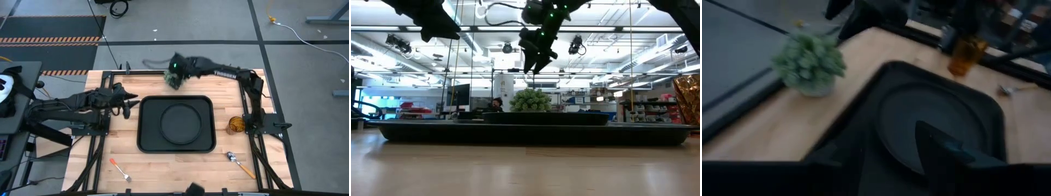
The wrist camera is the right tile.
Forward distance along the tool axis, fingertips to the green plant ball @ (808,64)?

roughly 266mm

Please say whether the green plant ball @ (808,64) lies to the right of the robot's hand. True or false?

false

